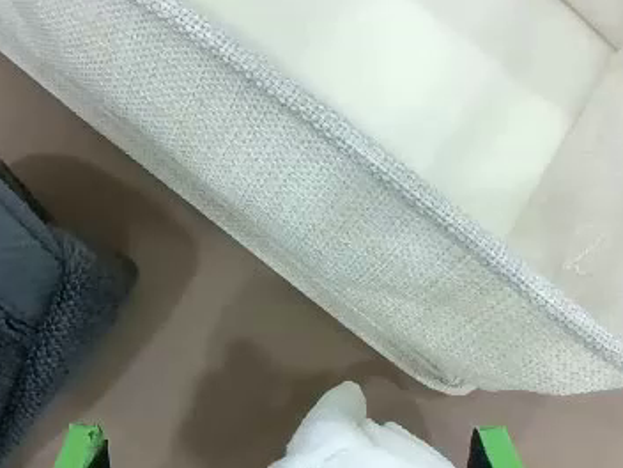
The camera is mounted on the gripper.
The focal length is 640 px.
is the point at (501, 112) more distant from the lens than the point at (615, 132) yep
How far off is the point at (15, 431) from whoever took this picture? That's 17.7 centimetres.
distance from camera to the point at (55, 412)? About 22.3 centimetres.
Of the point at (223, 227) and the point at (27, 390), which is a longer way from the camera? That would be the point at (223, 227).
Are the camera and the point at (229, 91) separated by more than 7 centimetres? yep
